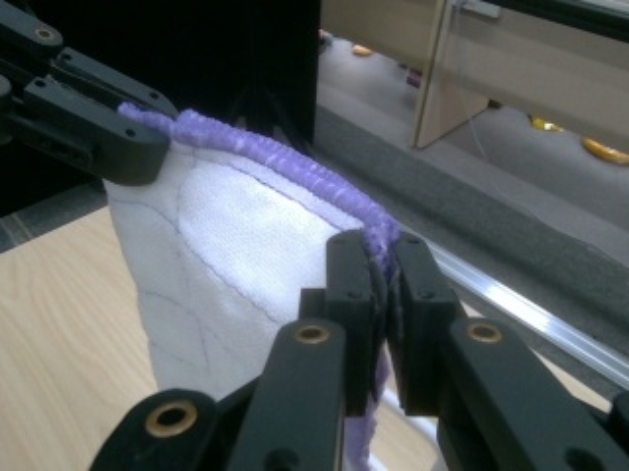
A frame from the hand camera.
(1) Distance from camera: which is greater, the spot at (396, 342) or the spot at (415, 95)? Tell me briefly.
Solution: That's the spot at (415, 95).
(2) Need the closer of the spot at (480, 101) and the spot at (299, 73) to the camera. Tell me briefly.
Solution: the spot at (299, 73)
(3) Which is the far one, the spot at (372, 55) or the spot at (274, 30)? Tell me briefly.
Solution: The spot at (372, 55).
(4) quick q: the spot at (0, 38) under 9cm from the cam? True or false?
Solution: False.
